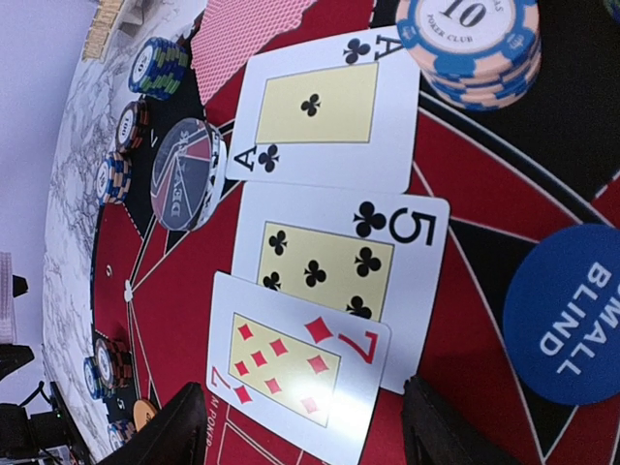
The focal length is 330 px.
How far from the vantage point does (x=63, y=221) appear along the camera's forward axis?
15.02 inches

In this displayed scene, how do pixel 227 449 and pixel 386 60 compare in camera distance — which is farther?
pixel 227 449

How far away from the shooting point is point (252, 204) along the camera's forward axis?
142 mm

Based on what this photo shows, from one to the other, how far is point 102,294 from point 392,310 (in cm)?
25.8

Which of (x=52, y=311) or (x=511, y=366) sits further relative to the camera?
(x=52, y=311)

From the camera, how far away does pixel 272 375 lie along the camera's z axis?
0.129 m

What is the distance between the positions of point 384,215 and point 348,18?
83 millimetres

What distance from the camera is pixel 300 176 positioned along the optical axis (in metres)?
0.127

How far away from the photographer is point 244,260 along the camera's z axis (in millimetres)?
142

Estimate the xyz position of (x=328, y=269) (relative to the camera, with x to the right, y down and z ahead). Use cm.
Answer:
(0.9, 1.4, 11.7)

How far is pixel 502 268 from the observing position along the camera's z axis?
0.082m

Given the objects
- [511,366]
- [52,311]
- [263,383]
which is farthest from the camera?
[52,311]

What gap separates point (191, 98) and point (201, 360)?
0.148 m

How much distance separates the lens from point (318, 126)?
0.123 metres

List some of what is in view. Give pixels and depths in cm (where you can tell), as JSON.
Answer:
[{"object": "blue disc", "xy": [567, 315], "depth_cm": 6.6}, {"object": "clear dealer disc", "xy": [184, 175]}]

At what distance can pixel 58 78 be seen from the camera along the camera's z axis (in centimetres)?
46.6

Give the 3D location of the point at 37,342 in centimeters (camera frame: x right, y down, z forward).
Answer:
(-55.9, 23.7, 52.5)
